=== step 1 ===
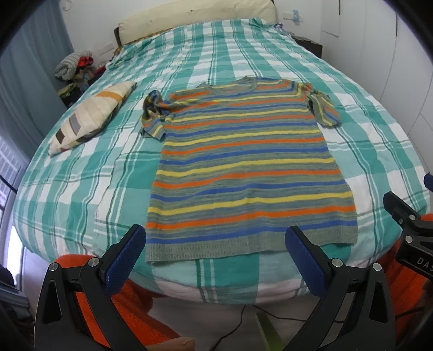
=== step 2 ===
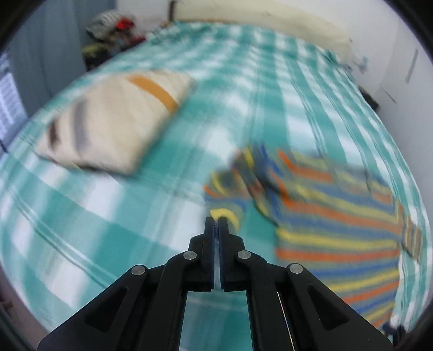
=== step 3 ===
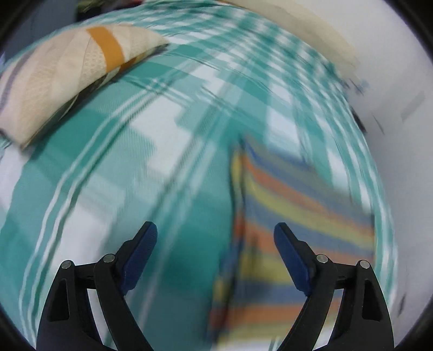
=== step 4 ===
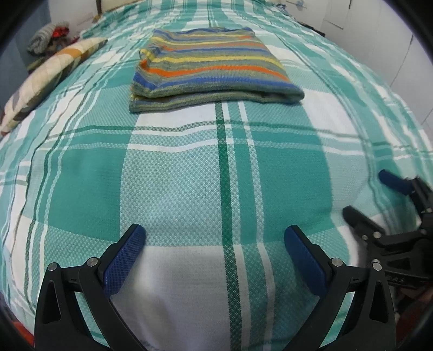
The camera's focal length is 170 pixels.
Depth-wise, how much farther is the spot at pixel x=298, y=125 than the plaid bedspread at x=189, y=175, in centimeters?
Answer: 2.5cm
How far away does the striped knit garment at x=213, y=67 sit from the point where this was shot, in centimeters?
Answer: 15.0cm
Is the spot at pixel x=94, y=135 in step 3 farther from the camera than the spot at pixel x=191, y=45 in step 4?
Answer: no
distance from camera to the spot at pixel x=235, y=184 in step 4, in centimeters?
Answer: 10.6cm
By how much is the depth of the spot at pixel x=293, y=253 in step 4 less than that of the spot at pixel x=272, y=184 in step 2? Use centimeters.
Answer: 18.8cm
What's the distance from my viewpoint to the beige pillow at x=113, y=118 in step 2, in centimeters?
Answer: 25.8cm
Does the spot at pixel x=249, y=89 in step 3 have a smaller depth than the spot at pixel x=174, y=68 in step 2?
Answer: yes
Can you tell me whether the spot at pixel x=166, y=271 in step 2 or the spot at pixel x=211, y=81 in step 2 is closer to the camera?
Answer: the spot at pixel x=166, y=271 in step 2
